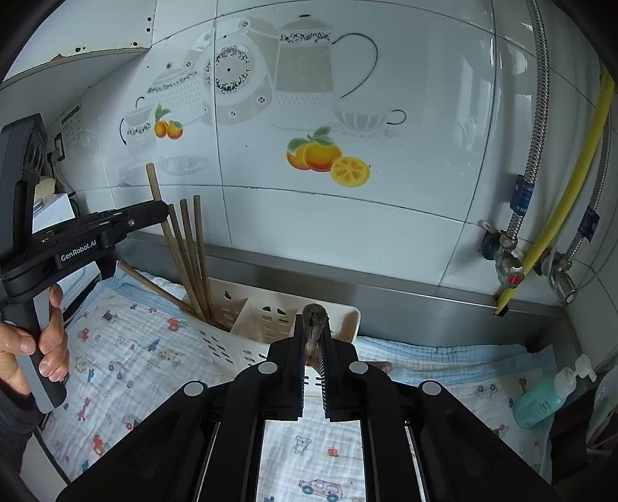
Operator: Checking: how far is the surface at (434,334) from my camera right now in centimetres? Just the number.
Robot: 34.0
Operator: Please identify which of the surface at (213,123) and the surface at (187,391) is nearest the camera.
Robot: surface at (187,391)
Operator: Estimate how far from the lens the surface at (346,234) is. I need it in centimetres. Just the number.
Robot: 31.0
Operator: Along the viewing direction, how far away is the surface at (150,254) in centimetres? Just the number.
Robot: 41.6
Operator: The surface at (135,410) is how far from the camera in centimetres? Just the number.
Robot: 23.9
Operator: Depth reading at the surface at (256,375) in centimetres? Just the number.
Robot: 7.4
